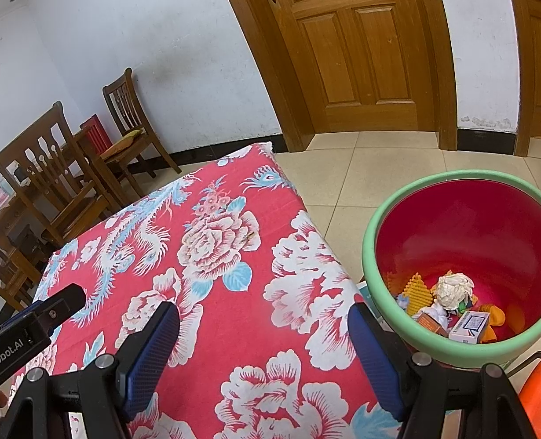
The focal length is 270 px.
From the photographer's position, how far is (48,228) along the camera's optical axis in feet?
3.015

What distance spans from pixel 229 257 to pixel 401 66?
4.648 feet

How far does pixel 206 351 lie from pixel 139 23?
192.4 centimetres

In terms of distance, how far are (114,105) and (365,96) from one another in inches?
71.99

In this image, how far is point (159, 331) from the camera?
0.279 ft

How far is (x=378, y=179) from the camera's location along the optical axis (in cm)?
116.6

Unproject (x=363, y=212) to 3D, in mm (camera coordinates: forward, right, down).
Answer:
(1059, 377, -31)

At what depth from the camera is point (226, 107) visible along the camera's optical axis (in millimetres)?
1570

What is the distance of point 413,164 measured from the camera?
116.1cm

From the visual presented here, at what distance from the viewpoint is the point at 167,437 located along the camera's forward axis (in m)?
0.157

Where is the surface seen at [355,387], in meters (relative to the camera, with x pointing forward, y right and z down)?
(0.154, 0.060, 0.115)

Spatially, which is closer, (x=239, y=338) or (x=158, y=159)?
(x=239, y=338)

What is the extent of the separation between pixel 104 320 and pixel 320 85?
5.104 ft

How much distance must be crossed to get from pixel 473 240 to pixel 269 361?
0.355 metres

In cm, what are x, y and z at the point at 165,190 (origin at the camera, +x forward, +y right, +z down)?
(49.9, -20.5, -5.8)

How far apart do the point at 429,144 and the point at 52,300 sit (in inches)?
61.15

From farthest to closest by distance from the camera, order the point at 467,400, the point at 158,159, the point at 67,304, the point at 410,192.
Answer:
the point at 158,159
the point at 410,192
the point at 67,304
the point at 467,400

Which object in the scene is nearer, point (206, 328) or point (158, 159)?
point (206, 328)

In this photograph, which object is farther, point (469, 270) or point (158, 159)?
point (158, 159)

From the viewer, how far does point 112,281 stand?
0.340 metres

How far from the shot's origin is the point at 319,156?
1.474 m

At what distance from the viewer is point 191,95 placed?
158.2 cm

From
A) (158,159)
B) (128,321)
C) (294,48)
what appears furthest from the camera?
(158,159)
